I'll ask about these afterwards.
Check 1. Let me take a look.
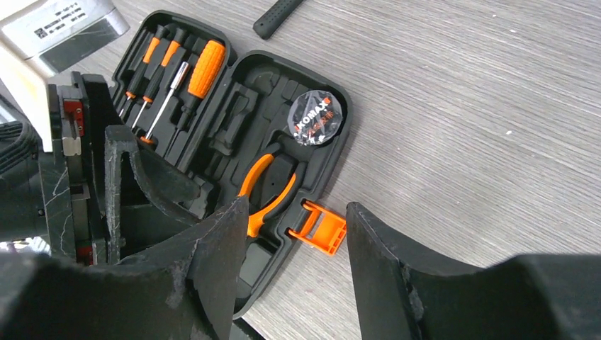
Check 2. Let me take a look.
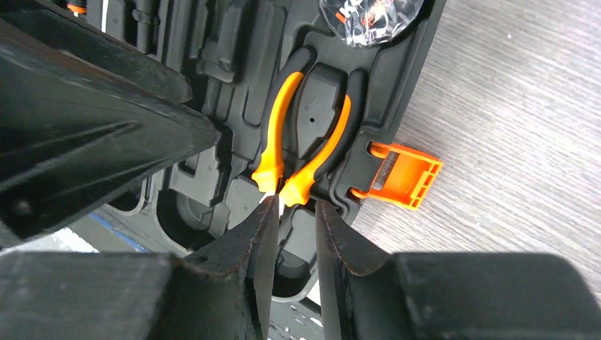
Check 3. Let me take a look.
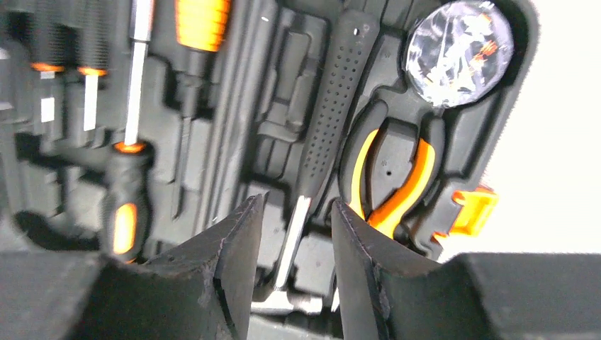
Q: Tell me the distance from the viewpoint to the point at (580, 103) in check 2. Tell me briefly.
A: The point at (580, 103) in check 2 sits about 15.9 centimetres away.
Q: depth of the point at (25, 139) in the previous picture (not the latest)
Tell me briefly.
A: I'd estimate 9.3 centimetres.
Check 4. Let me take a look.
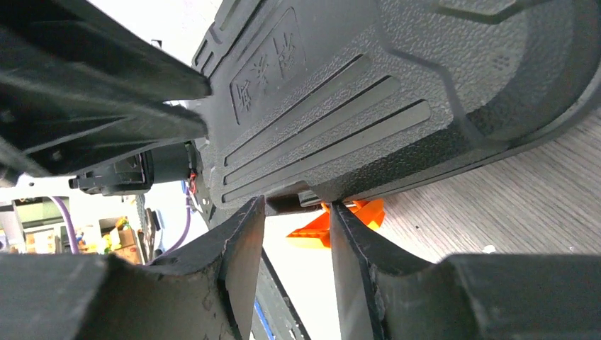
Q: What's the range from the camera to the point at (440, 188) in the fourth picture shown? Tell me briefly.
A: Close to 15.8 centimetres.
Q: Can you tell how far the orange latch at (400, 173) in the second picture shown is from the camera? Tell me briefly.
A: Maybe 19.8 centimetres.
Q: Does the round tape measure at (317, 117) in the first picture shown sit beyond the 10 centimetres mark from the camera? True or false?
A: true
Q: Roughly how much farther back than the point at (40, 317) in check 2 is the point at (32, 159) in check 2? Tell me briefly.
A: The point at (32, 159) in check 2 sits 6.6 centimetres further back.
